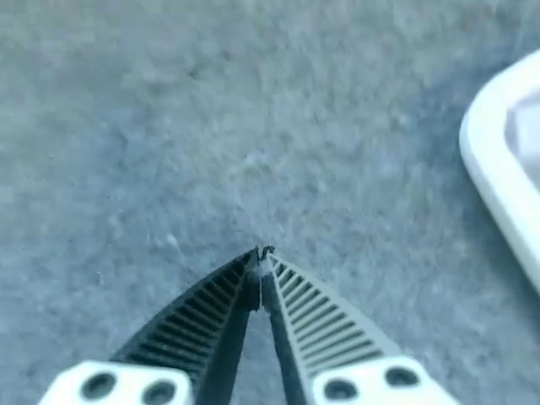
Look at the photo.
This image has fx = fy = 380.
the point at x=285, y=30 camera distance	172mm.
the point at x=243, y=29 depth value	178mm.
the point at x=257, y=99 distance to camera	168mm.
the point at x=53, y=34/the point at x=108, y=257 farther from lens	The point at x=53, y=34.
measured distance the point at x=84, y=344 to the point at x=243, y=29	155mm.
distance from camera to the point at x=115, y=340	156mm.
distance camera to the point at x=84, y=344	159mm.
